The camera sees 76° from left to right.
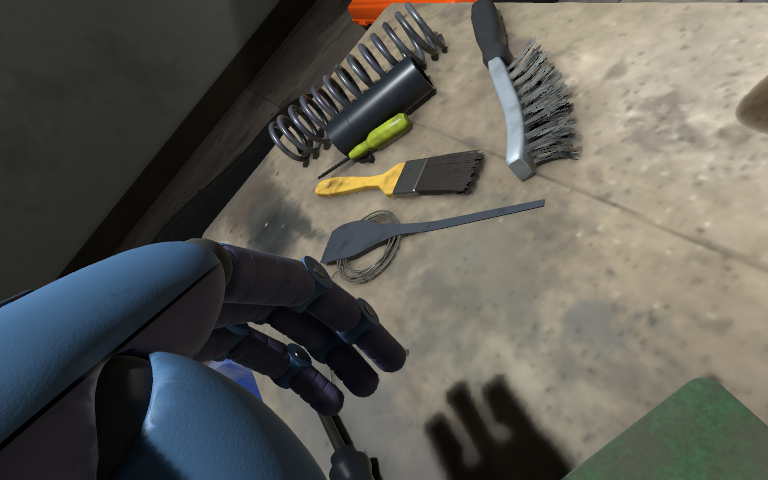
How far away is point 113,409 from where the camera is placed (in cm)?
7.4

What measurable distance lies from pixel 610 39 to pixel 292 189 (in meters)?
0.38

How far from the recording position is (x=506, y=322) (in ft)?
0.99

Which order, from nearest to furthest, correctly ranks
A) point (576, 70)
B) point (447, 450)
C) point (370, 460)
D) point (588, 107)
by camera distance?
point (447, 450), point (370, 460), point (588, 107), point (576, 70)

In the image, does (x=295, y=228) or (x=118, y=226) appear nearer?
(x=295, y=228)

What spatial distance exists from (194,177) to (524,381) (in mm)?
1692

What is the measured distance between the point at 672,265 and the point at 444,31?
401mm

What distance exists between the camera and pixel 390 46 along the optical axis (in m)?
0.63

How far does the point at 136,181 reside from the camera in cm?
188.6

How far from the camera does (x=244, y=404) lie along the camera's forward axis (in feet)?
0.28

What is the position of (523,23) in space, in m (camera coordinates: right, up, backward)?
(0.132, 0.205, -0.461)

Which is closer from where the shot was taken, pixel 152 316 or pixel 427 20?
pixel 152 316

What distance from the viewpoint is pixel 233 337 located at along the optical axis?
0.19 meters

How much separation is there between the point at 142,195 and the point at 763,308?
2.04 metres

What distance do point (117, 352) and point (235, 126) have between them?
5.877 ft

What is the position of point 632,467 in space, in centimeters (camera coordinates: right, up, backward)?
(9.8, -9.0, -19.3)

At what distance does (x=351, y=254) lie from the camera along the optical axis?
1.435 ft

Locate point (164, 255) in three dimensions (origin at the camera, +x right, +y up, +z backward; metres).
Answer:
(-0.050, -0.004, -0.110)

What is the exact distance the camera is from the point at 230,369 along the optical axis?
2.095 ft

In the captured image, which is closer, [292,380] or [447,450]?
[292,380]

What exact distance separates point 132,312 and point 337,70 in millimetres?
499

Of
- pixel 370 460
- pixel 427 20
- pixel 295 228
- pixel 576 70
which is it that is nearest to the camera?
pixel 370 460

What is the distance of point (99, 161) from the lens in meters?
1.82
